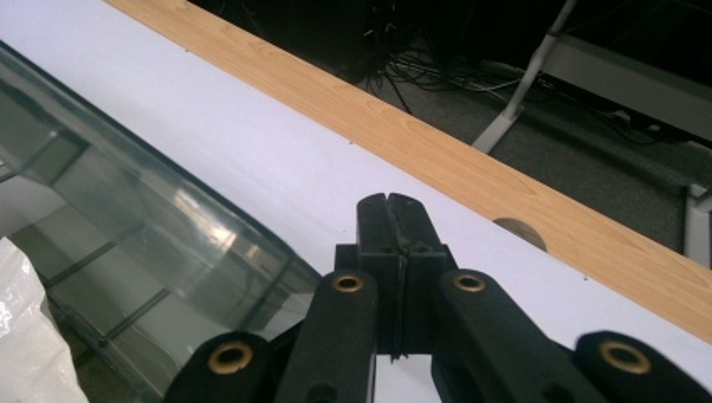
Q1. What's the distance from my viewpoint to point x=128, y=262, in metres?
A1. 0.209 metres

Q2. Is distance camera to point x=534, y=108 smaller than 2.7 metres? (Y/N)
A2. Y

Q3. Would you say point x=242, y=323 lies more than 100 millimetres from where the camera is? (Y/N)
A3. Y

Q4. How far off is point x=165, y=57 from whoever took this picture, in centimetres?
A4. 34.9 centimetres

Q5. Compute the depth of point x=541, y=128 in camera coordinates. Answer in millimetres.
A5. 1564 millimetres

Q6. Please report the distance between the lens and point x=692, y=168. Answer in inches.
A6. 60.6 inches

